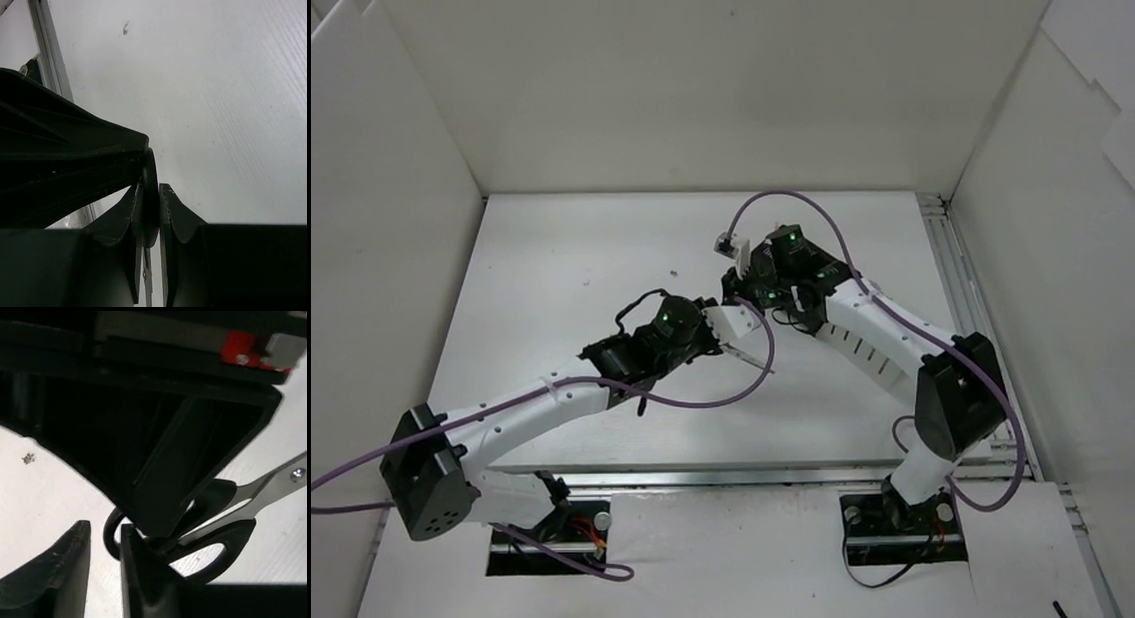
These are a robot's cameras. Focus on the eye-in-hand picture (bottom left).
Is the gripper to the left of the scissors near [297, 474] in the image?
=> Yes
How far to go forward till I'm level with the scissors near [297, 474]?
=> About 0.5 inches
